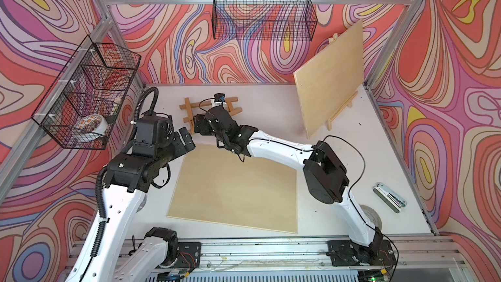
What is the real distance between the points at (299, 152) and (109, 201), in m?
0.404
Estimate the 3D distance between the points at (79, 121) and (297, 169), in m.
0.663
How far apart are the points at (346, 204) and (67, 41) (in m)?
0.942
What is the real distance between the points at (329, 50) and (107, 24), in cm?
85.7
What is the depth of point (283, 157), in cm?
59.1
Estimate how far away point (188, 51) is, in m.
1.121
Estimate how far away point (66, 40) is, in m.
0.751
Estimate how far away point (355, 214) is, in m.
0.599
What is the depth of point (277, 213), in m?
0.825
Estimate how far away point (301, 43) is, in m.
1.092
